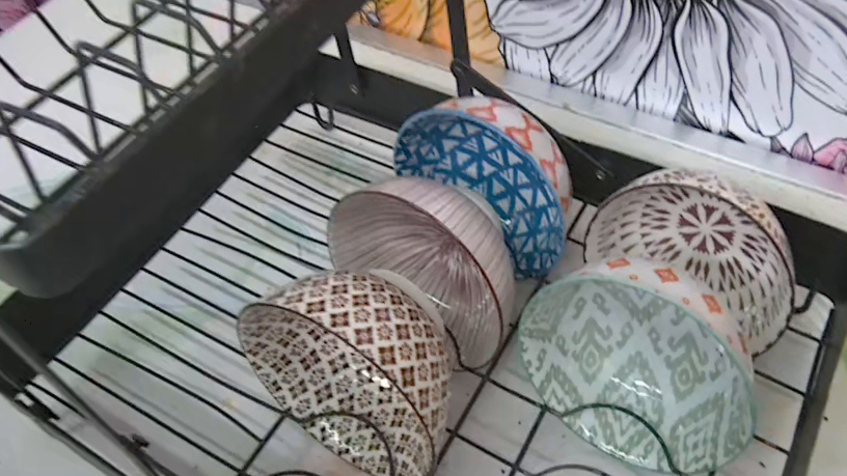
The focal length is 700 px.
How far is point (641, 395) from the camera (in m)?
0.38
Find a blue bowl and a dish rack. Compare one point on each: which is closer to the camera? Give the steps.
Blue bowl: pixel (452, 147), depth ~ 38.3 cm
Dish rack: pixel (127, 161), depth ~ 17.5 cm
Depths: 17.5 < 38.3
Closer to the camera: dish rack
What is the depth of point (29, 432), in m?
0.41
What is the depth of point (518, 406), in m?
0.39
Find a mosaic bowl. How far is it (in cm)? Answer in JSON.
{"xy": [632, 346], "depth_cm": 38.2}
